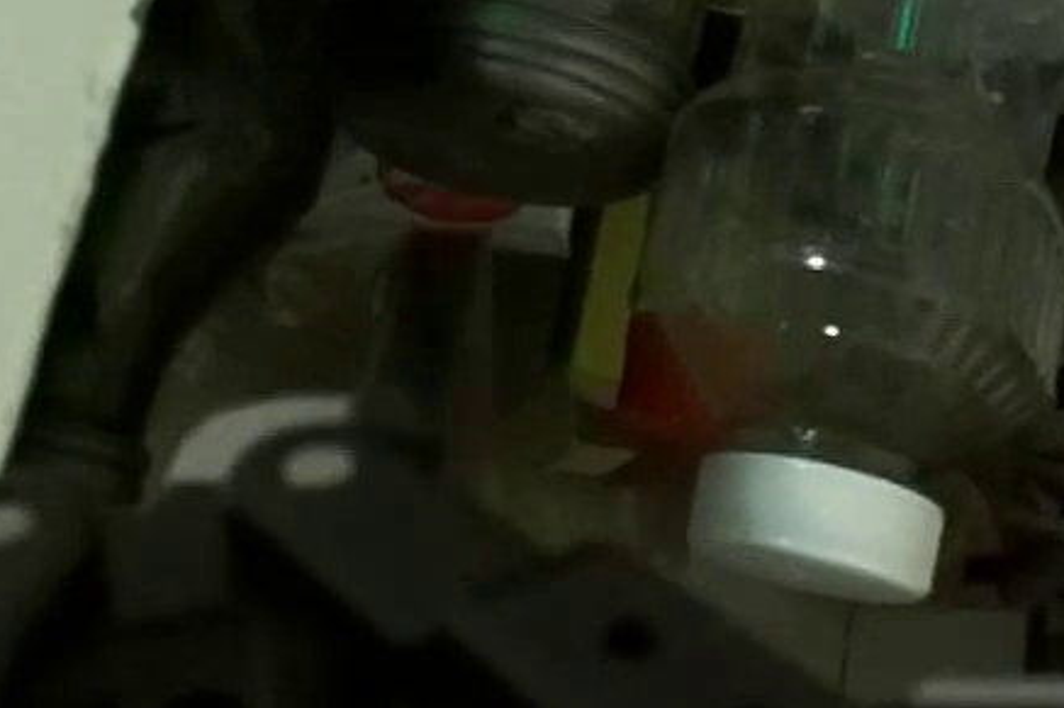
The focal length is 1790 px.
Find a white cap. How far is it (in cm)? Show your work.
Location: (809, 524)
Opposite edges: (694, 495), (935, 556)
Span in the image = √((935 - 694)² + (556 - 495)²) = 249 px
True span ≈ 3.9 cm
Depth = focal length × true span / span in the image = 1790 × 3.9 / 249 = 28.0 cm
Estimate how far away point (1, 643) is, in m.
0.097
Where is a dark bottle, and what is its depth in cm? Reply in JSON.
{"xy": [225, 122], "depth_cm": 27.6}
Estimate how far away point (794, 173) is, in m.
0.280
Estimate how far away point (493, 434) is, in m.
0.511
